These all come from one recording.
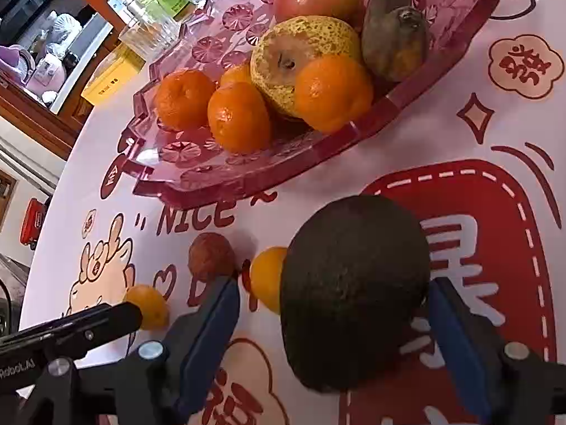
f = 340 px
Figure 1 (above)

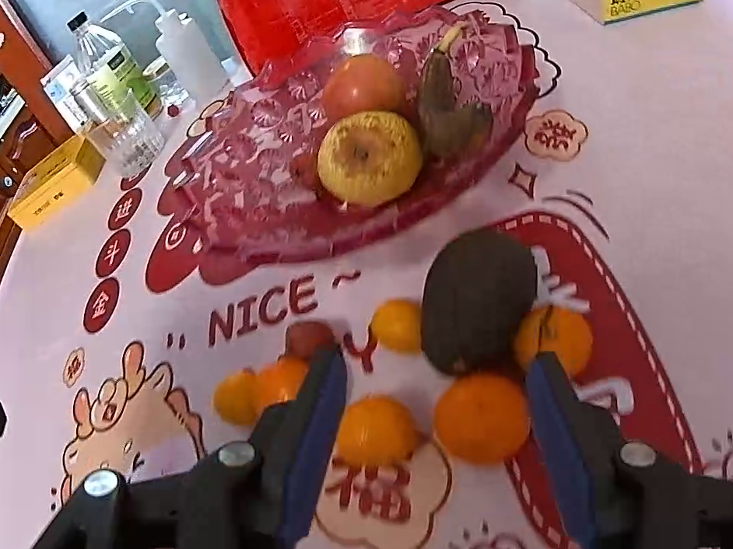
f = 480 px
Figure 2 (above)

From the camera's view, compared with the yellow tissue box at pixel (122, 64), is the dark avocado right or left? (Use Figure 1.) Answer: right
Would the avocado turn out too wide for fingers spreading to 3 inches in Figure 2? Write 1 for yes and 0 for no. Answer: 0
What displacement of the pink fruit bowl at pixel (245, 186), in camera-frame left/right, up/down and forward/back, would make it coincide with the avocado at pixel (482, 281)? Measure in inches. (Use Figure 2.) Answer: 6.8 inches to the right; 2.5 inches down; 4.9 inches back
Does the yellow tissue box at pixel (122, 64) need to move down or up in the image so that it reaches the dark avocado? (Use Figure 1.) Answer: down
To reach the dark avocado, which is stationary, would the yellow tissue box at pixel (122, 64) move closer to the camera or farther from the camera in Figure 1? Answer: closer
